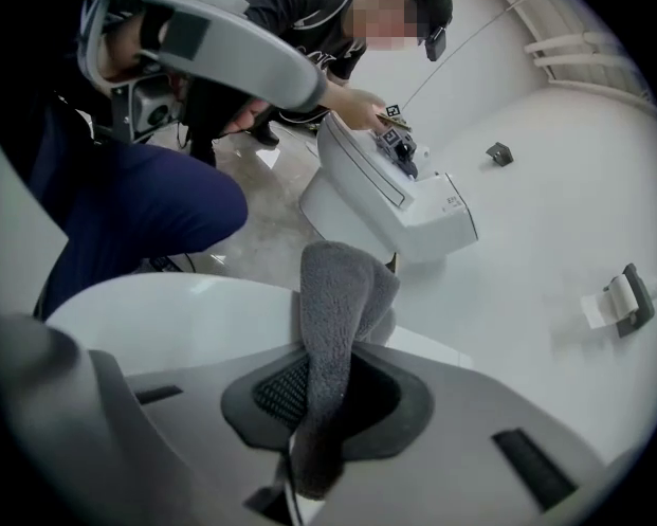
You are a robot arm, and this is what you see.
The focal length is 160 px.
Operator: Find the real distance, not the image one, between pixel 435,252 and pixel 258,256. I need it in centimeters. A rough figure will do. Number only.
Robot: 72
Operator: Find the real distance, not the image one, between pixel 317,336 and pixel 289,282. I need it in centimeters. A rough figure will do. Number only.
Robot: 58
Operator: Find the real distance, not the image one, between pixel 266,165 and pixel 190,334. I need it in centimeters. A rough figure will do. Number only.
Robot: 95
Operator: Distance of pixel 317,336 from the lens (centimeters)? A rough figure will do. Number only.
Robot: 9
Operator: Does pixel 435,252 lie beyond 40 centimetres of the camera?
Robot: yes
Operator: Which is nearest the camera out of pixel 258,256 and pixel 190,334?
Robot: pixel 190,334
